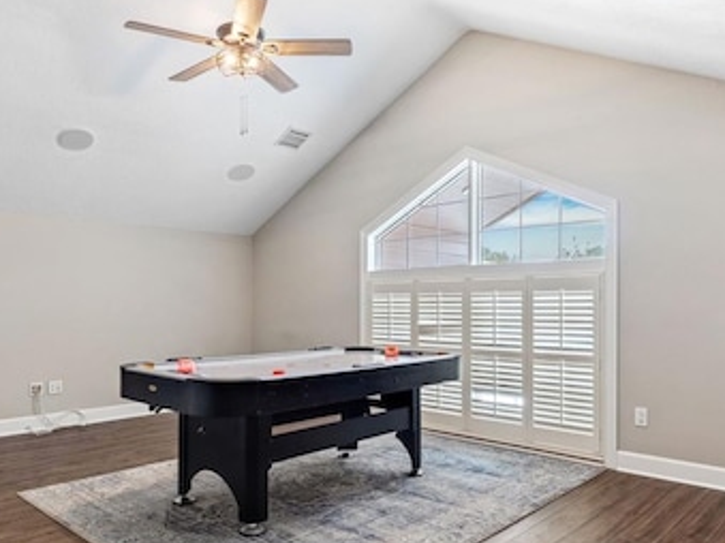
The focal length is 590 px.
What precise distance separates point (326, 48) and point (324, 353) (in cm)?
244

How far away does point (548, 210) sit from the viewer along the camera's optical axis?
16.3 ft

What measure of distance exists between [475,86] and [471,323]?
6.88 feet

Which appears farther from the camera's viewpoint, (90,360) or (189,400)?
(90,360)

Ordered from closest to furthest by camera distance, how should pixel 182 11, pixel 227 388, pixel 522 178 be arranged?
pixel 227 388 < pixel 182 11 < pixel 522 178

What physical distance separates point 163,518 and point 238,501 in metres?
0.49

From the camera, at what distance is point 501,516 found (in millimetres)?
3311

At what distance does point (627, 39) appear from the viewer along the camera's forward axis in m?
3.84

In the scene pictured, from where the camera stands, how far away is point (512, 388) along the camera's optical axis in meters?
4.98

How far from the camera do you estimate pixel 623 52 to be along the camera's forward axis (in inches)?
167

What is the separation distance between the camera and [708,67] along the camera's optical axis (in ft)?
12.7

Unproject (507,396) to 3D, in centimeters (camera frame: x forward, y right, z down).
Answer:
(500, 123, 108)

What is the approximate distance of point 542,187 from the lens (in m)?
5.00

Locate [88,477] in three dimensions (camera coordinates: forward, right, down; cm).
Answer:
(392, -189, 143)

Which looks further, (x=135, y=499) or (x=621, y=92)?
(x=621, y=92)

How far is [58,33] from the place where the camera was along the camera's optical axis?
395 cm

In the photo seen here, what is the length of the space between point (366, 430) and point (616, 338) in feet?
6.82

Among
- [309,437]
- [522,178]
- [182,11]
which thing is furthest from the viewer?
[522,178]

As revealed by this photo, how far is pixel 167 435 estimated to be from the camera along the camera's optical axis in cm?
520

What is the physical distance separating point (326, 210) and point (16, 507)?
4.13 m

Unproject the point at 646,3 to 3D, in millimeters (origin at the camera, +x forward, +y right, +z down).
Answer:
(3002, 1368, -1283)

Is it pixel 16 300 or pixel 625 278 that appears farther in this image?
pixel 16 300

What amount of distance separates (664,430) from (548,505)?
4.10 ft
